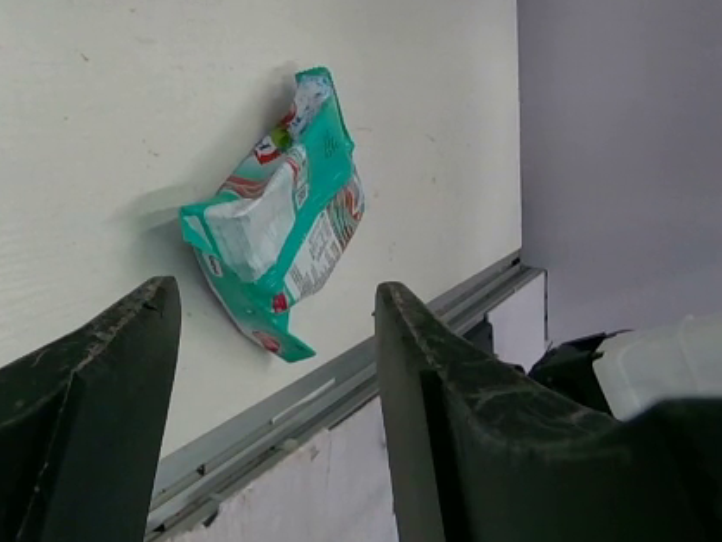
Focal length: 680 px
Prompt: Quick check: fingertips to the green printed packet at 268,239, along the approach axis, how far in cm? Leave out the unit.
Response: 13.6

Prompt: Based on this wrist cam shot, is the green printed packet at 268,239 left of where the TCP is now?
Response: yes

